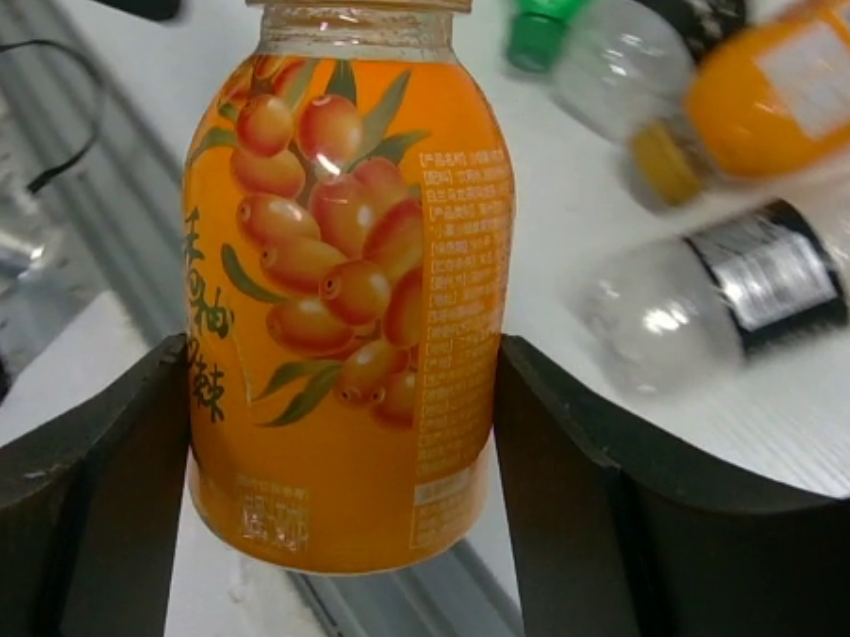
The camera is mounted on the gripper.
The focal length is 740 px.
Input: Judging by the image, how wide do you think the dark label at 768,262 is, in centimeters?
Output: I'd estimate 4.0 cm.
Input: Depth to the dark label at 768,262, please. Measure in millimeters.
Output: Somewhere near 270 mm.
